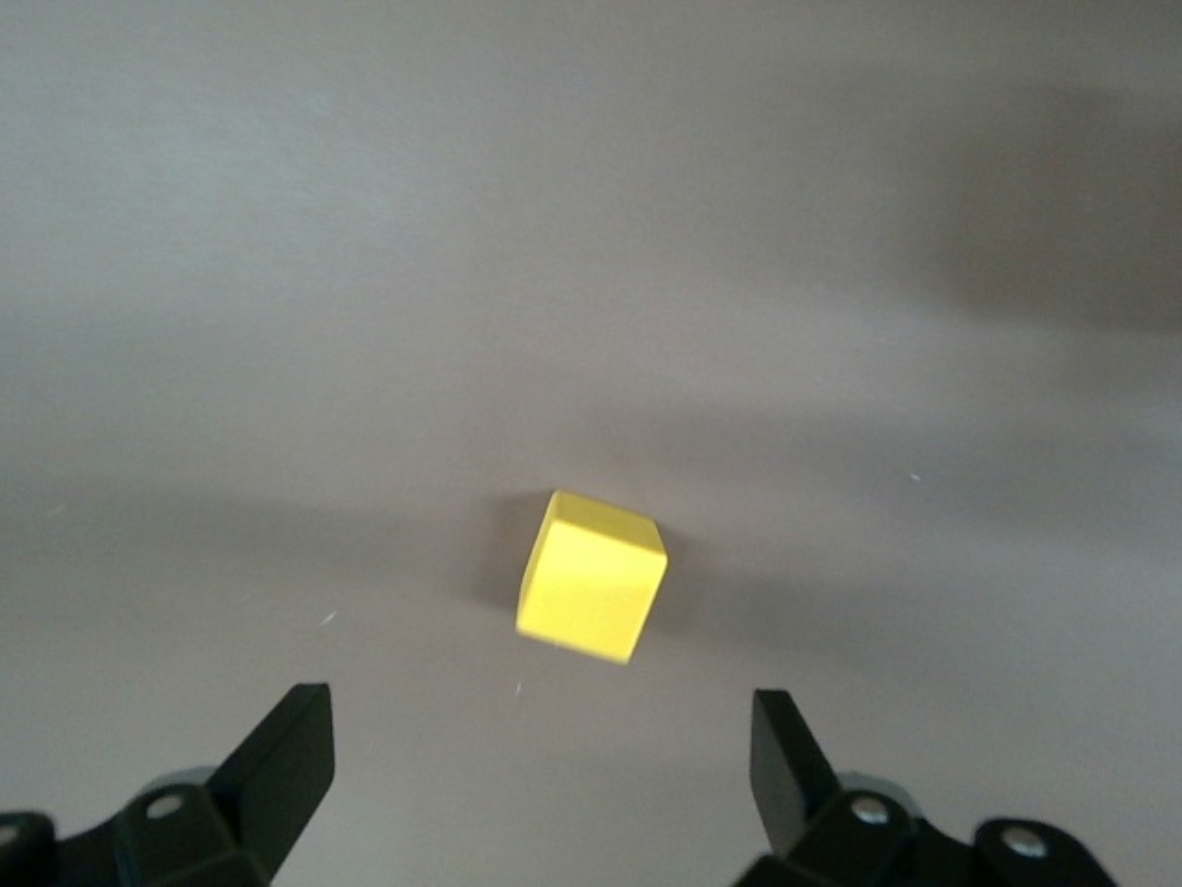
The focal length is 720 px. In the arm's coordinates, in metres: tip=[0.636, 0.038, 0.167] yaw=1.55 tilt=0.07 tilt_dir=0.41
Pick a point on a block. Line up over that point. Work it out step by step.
Block: at (591, 577)
Where the gripper would land: (556, 541)
Gap right in the picture ≈ 0.014 m
Gap up in the picture ≈ -0.016 m
Picture right, in the arm's axes = (cos(yaw), sin(yaw)) = (cos(1.55), sin(1.55)) = (0.021, 1.000)
Picture up, in the arm's axes = (-sin(yaw), cos(yaw)) = (-1.000, 0.021)
Move = gap right × picture right + gap up × picture up = 0.014 × (0.021, 1.000) + (-0.016) × (-1.000, 0.021) = (0.016, 0.014) m
Target = tip + move = (0.636, 0.038) + (0.016, 0.014) = (0.652, 0.052) m
Distance to move = √(0.016² + 0.014²) = 0.021 m
Lined up already (within 0.02 m)? 0.021 ≥ 0.02, so no
